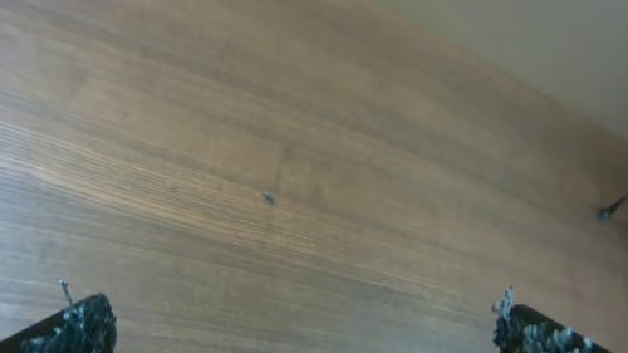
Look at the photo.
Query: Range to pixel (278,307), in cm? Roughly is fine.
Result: 29
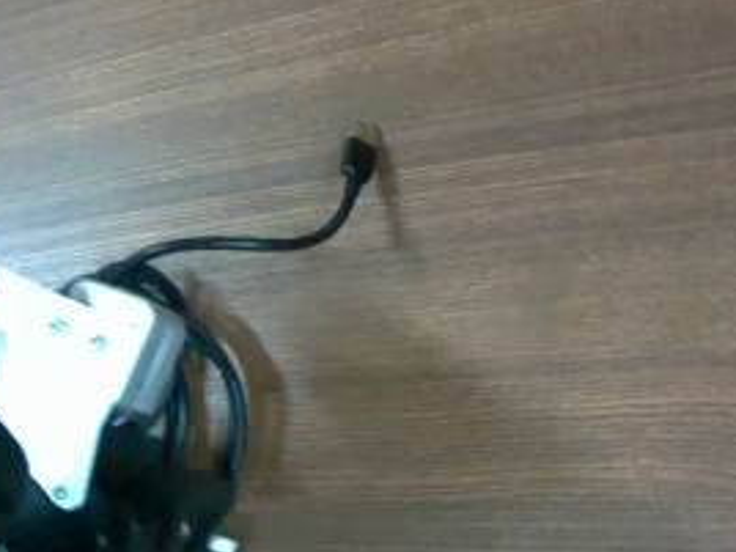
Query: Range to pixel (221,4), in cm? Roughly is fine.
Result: 47
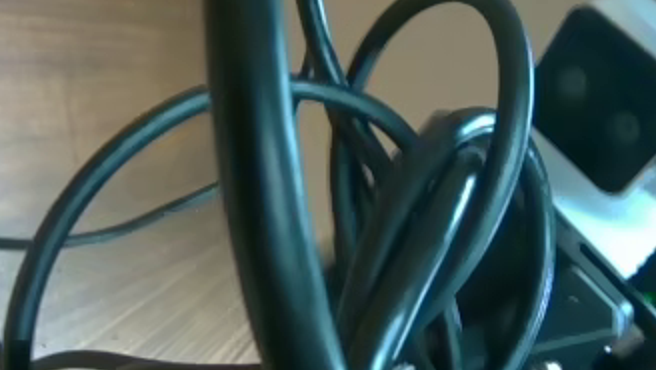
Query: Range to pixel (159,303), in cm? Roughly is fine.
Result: 64
